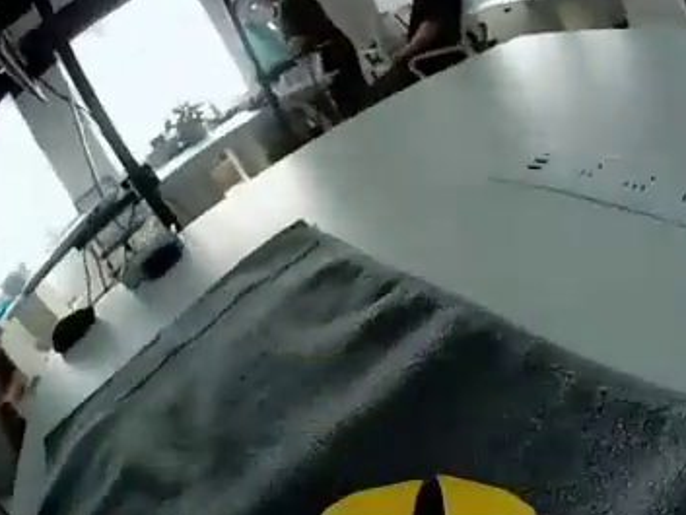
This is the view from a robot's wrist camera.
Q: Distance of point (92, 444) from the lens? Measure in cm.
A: 26.8 centimeters from the camera.
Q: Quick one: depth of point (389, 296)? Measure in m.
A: Around 0.229 meters.
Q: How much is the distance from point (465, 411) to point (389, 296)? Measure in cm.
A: Roughly 9.4 centimeters.
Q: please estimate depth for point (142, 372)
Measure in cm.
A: Around 31.5 centimeters.
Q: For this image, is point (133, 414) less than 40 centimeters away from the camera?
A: yes
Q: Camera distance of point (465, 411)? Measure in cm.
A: That's 14.5 centimeters.
